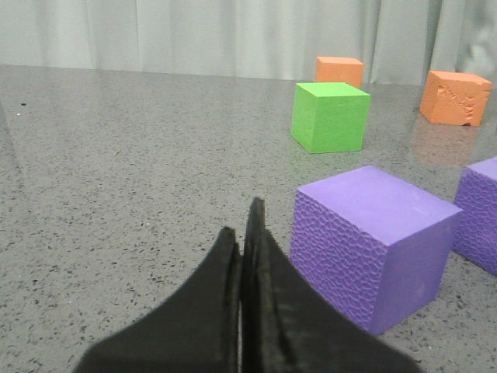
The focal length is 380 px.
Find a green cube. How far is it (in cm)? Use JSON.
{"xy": [330, 110], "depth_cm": 38.6}
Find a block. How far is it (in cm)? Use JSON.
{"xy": [373, 236], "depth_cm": 16.7}
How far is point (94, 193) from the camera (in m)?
0.308
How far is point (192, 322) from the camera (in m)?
0.067
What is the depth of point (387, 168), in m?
0.377
